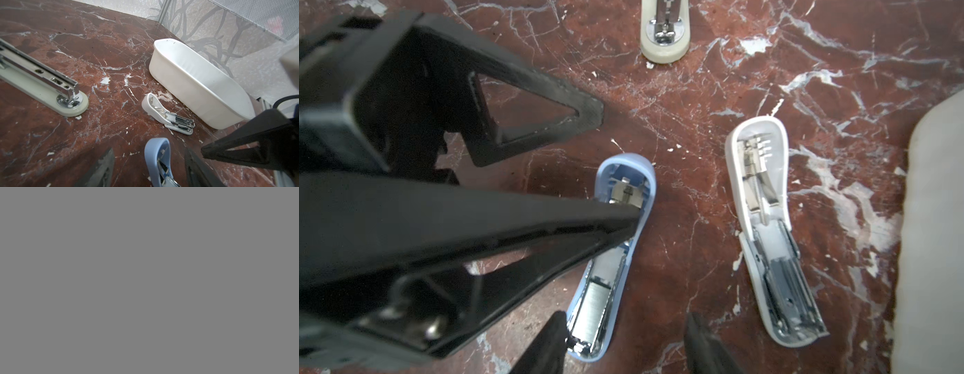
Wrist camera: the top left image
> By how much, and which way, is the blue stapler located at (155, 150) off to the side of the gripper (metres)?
Right: 0.006 m.
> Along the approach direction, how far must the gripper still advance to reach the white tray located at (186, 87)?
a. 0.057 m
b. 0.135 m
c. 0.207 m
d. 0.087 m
b
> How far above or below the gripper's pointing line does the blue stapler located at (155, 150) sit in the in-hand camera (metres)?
Up: 0.006 m.
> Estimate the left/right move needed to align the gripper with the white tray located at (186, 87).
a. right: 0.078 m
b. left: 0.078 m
a
